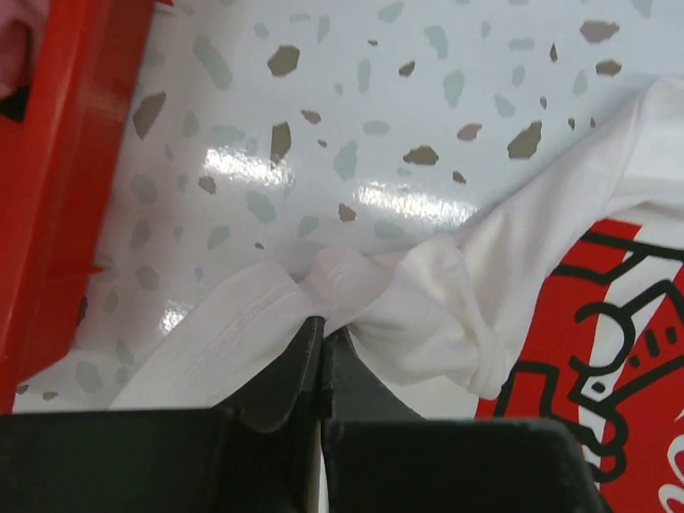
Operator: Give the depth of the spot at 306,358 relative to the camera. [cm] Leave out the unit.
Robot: 10.3
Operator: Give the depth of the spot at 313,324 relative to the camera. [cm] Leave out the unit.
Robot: 13.5
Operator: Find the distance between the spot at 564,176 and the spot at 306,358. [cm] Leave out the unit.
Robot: 18.1
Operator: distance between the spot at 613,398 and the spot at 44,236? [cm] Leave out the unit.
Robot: 30.1
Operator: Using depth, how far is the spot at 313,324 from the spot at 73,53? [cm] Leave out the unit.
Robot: 13.2
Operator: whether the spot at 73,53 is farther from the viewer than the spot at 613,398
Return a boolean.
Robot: False
